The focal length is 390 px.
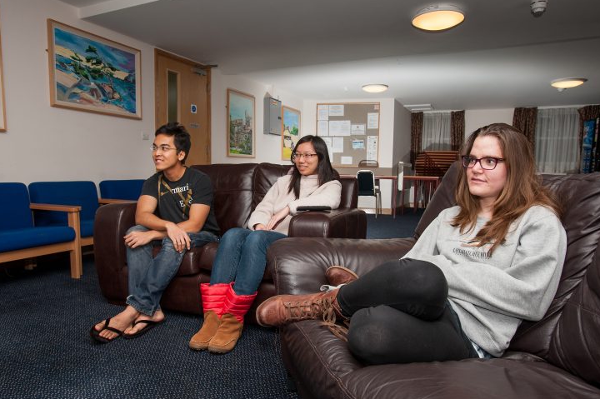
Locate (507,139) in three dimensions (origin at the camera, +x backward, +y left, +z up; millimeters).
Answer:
(-1219, -646, 187)

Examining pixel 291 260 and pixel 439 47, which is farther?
pixel 439 47

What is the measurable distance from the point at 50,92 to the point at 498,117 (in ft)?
30.3

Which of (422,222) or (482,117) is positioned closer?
(422,222)

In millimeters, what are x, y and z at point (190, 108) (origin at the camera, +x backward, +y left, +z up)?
(-5214, 1476, 1222)

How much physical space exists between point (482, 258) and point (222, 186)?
6.24 ft

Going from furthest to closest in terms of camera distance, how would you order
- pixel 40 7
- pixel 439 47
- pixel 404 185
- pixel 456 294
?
pixel 404 185, pixel 439 47, pixel 40 7, pixel 456 294

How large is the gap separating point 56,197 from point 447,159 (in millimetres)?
6980

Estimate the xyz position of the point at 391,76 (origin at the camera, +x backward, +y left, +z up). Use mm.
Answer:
(-6335, -1482, 2004)

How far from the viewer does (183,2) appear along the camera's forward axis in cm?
350

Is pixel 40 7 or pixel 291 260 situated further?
pixel 40 7

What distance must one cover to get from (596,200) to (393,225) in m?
5.32

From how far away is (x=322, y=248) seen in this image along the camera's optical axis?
157 cm

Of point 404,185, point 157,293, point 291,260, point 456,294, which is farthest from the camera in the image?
point 404,185

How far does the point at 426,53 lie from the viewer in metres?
4.93

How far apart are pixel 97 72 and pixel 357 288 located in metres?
3.87

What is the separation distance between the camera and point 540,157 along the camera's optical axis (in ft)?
30.7

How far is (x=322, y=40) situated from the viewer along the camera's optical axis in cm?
441

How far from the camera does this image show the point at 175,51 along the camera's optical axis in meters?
4.86

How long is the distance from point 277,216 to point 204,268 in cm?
52

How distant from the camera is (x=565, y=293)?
1.13m

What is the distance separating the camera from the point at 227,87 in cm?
597

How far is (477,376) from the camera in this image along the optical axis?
0.85 meters
